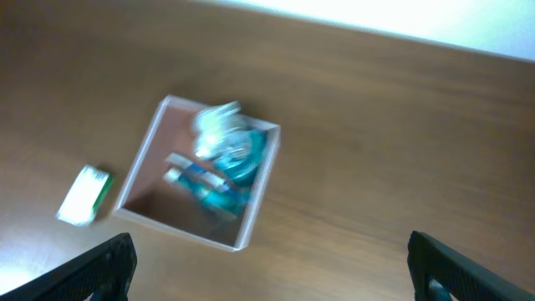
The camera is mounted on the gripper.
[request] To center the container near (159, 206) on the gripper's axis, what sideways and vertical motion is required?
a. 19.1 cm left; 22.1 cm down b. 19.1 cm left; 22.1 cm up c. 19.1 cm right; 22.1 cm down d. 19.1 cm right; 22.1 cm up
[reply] a
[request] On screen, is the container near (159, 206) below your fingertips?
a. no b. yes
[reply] a
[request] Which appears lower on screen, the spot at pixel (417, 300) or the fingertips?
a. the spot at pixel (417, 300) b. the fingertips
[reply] a
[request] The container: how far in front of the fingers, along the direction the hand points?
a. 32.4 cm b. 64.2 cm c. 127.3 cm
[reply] a
